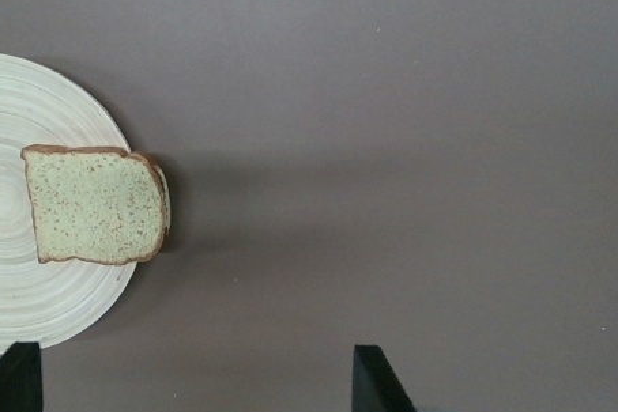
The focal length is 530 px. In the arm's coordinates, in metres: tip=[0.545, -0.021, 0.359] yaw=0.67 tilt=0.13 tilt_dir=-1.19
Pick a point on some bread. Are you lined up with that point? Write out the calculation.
Bread: at (100, 197)
Spot straight below the gripper: (235, 142)
Offset right in the picture ≈ -0.123 m
Offset up in the picture ≈ -0.041 m
Picture right, in the arm's axes = (cos(yaw), sin(yaw)) = (cos(0.67), sin(0.67)) = (0.784, 0.621)
Picture up, in the arm's axes = (-sin(yaw), cos(yaw)) = (-0.621, 0.784)
Move = offset right × picture right + offset up × picture up = -0.123 × (0.784, 0.621) + (-0.041) × (-0.621, 0.784) = (-0.071, -0.109) m
Target = tip + move = (0.545, -0.021) + (-0.071, -0.109) = (0.474, -0.130) m
Distance to move = √((-0.071)² + (-0.109)²) = 0.130 m
Lined up (within 0.02 m)? 0.130 ≥ 0.02, so no
